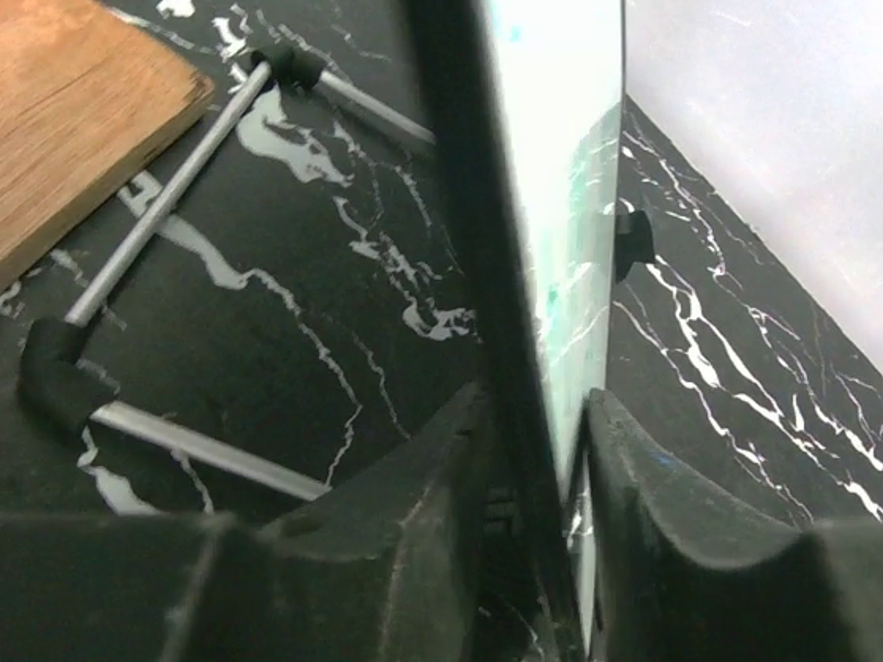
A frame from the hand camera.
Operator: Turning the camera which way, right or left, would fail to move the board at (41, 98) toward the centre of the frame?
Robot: right
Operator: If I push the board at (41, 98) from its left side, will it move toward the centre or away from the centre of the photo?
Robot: toward the centre
